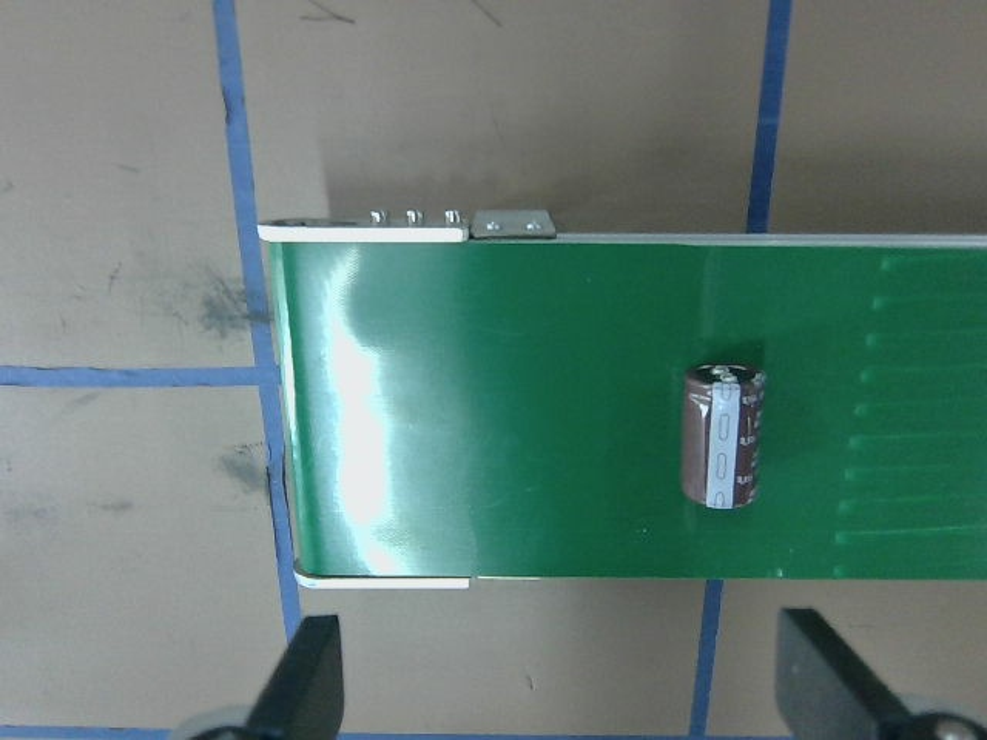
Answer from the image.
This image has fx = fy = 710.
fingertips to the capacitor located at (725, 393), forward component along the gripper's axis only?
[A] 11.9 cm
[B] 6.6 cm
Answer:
[A]
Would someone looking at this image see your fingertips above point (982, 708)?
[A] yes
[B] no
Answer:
[A]
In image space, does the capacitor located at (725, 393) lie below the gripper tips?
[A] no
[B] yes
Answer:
[A]
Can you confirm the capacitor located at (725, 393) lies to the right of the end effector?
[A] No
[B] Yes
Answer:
[B]
